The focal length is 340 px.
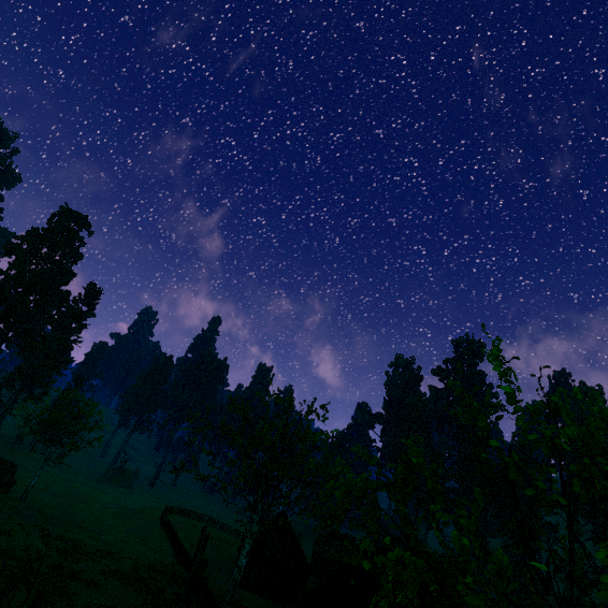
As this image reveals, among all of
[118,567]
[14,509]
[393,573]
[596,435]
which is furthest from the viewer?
[14,509]

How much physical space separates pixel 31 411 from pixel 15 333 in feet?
116

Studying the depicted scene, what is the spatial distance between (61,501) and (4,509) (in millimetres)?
18892

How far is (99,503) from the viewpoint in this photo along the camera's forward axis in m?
48.9

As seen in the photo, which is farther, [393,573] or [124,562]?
[124,562]

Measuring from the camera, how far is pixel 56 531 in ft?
95.3

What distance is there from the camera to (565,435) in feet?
17.3

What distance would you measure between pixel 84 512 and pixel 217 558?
756 inches

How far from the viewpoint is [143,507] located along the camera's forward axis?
50.2 metres

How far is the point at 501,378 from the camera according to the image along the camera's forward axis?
8.13 m

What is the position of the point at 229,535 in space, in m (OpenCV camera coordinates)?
(-12.71, 39.37, 58.06)

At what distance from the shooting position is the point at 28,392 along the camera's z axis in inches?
2769

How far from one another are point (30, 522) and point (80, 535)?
4.25 m

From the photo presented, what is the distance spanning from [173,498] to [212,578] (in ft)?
150

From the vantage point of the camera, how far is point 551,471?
589 cm

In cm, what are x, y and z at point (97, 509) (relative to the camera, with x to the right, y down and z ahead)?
(-2749, 2734, 4534)

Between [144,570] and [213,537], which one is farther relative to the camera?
[213,537]

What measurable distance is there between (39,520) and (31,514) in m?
1.04

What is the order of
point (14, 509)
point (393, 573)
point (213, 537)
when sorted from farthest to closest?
point (213, 537) → point (14, 509) → point (393, 573)

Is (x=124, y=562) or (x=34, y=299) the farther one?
(x=34, y=299)

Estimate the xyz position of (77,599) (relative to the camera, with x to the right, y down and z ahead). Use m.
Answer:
(-13.57, 17.76, 20.42)

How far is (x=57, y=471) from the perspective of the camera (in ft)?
209

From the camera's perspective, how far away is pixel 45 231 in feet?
209
